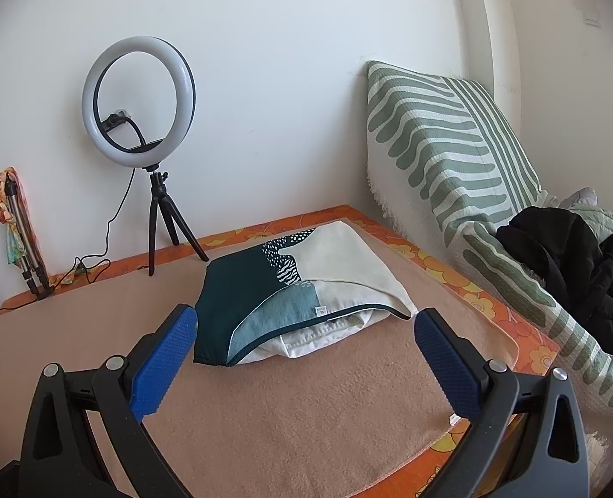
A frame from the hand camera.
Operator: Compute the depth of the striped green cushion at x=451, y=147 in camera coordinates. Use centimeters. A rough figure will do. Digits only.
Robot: 58
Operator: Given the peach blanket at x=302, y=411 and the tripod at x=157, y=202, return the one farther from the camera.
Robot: tripod
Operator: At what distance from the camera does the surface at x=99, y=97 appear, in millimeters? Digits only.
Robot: 375
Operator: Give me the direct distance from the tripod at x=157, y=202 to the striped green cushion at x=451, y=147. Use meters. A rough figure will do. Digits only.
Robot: 0.72
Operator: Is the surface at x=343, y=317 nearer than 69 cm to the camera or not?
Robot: Yes
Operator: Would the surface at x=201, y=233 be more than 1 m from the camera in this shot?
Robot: No
